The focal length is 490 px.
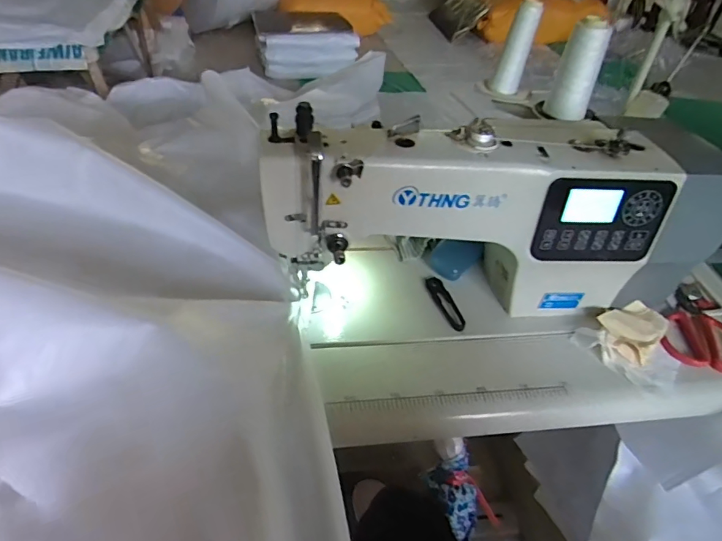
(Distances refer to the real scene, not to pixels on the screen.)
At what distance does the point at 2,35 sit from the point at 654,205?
7.185 ft

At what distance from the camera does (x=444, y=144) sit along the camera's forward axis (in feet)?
1.729

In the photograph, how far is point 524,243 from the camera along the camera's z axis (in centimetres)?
55.9

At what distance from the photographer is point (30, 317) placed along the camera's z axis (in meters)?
0.479

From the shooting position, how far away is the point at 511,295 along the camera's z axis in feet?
2.067

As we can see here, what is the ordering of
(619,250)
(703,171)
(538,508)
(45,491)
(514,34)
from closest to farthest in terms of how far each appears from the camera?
(45,491)
(619,250)
(703,171)
(514,34)
(538,508)

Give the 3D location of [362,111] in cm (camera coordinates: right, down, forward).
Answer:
(0.7, -67.7, 208.3)

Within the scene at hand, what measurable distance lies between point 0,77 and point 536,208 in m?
2.269

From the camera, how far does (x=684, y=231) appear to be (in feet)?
2.378

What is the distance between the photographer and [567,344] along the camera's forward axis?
24.95 inches

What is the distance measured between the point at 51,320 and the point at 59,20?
5.992 ft

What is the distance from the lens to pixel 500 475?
1168mm

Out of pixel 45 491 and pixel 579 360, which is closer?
pixel 45 491

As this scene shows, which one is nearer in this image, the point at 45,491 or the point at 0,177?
the point at 45,491

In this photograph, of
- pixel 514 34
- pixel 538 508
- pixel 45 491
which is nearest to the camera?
pixel 45 491

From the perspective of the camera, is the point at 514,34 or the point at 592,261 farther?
the point at 514,34

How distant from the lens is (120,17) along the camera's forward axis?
7.154ft

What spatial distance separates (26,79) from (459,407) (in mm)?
2295

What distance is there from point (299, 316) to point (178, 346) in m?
0.170

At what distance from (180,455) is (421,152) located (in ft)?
1.224

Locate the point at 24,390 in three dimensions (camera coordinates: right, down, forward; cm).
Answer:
(-31.4, 11.2, 46.4)

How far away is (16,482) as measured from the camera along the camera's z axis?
42.5 cm

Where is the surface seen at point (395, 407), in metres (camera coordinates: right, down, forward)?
(0.039, 0.152, 0.543)
